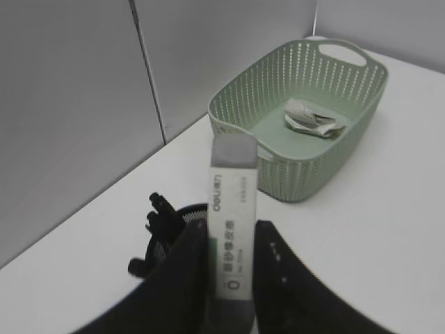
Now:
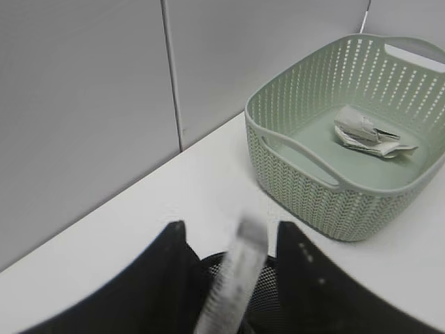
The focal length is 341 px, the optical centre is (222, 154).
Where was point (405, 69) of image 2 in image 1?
[335, 65]
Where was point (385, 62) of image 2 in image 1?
[321, 60]
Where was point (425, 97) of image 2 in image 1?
[353, 86]
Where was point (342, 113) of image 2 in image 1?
[288, 104]
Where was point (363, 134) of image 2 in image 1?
[304, 119]
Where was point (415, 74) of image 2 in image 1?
[343, 69]
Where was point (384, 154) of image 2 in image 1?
[322, 134]
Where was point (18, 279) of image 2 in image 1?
[46, 249]
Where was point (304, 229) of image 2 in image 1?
[260, 195]
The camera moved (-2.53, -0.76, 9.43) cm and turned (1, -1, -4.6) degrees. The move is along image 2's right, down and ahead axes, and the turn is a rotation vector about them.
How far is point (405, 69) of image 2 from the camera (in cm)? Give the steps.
Same point in image 1: (335, 65)
Lens distortion: small
With the camera's turn undone = (335, 65) rotated by (-1, 1, 4.6) degrees = (348, 80)
Parallax in x = 348 - 405 = -57 px
Pixels from centre = 348 - 222 = 126 px
Depth = (focal length * move right - pixels from centre * move ahead) / parallax = (341 * (-2.53) - 126 * 9.43) / (-57) = (-862.73 - 1188.18) / (-57) = -2050.91 / (-57) = 36.0 cm
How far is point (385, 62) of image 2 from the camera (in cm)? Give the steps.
Same point in image 1: (321, 60)
Lens distortion: small
With the camera's turn undone = (321, 60) rotated by (-1, 1, 4.6) degrees = (334, 74)
Parallax in x = 334 - 385 = -51 px
Pixels from centre = 334 - 222 = 112 px
Depth = (focal length * move right - pixels from centre * move ahead) / parallax = (341 * (-2.53) - 112 * 9.43) / (-51) = (-862.73 - 1056.16) / (-51) = -1918.89 / (-51) = 37.6 cm
